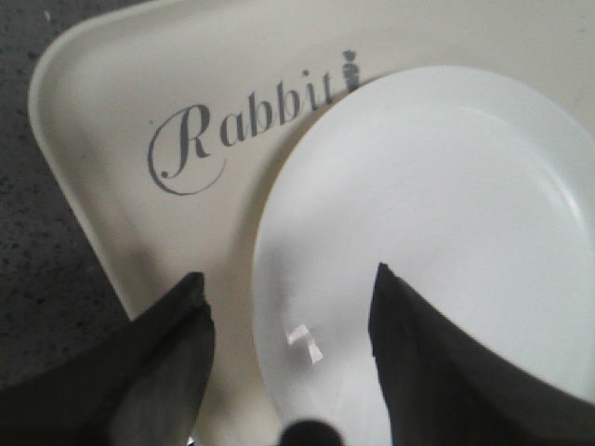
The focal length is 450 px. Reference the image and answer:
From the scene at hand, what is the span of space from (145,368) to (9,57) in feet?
0.467

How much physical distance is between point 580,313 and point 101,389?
216mm

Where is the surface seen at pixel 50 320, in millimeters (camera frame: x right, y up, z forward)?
(-84, -40, 155)

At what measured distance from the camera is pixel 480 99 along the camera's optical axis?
0.205m

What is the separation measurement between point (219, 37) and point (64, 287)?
0.111 m

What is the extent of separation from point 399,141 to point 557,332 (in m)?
0.113

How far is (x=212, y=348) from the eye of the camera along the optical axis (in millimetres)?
116

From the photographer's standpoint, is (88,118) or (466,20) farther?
(466,20)

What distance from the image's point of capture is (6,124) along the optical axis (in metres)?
0.161

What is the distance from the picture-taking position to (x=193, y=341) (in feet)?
0.328

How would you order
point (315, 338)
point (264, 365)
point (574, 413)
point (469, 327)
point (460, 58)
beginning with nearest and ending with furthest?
point (574, 413), point (264, 365), point (315, 338), point (469, 327), point (460, 58)

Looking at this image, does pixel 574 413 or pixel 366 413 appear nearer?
pixel 574 413

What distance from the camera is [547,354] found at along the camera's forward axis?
205 mm

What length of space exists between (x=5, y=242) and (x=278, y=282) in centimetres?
9.4

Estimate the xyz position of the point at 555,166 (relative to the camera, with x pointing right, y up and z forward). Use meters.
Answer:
(0.121, 0.017, 0.216)

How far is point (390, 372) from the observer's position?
0.111 metres

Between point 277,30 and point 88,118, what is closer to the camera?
point 88,118

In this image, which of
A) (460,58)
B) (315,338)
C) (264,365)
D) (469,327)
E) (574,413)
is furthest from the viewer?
(460,58)

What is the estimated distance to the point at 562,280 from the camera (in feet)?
0.699

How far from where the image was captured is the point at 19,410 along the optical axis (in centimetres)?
6.2

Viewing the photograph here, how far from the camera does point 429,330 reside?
3.55 inches

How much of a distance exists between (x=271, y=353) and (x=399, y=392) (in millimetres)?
66

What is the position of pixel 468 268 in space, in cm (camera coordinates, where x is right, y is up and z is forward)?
(7.4, -2.9, 20.1)
